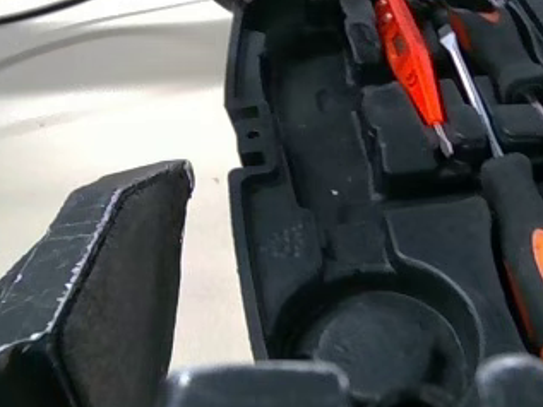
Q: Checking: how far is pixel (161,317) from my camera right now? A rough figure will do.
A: 9 centimetres
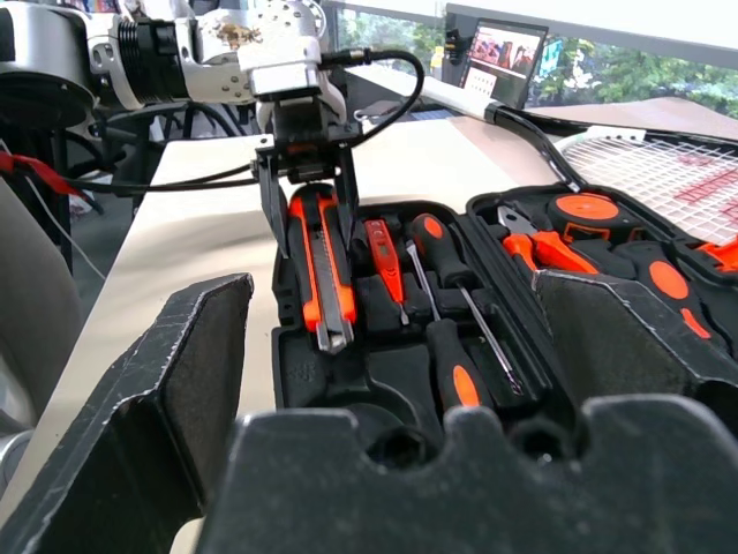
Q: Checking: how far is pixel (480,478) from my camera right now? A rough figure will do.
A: 4 centimetres
